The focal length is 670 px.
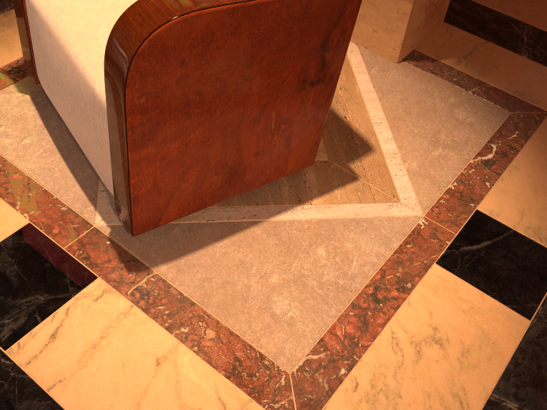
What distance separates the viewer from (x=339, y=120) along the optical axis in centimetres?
196

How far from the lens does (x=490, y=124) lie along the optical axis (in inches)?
79.6

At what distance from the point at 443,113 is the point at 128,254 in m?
1.06

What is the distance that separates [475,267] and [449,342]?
23 cm

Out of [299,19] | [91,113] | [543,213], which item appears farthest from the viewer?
[543,213]

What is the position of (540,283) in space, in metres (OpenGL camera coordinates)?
(0.63, -0.18, -1.62)

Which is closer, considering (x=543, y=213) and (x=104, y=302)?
(x=104, y=302)

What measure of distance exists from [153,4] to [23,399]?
78cm

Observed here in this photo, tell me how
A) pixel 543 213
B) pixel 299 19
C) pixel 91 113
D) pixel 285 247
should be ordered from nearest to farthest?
pixel 299 19, pixel 91 113, pixel 285 247, pixel 543 213

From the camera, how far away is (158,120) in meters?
1.33

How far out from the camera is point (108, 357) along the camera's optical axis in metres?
1.38

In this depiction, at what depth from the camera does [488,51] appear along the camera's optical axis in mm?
2304

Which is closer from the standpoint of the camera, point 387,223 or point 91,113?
point 91,113

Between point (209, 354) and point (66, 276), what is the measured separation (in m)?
0.37

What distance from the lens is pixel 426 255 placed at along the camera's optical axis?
164cm

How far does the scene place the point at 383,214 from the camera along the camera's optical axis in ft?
5.65

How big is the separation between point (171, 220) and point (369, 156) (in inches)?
24.1

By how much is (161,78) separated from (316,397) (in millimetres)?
696

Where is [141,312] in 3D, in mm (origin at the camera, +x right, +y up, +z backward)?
(-281, -229, -1455)

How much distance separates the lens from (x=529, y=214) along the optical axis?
178 cm

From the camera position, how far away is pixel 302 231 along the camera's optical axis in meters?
1.65

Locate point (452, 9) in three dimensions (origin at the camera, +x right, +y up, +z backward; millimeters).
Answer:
(678, 737, -2484)

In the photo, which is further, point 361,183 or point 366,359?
point 361,183
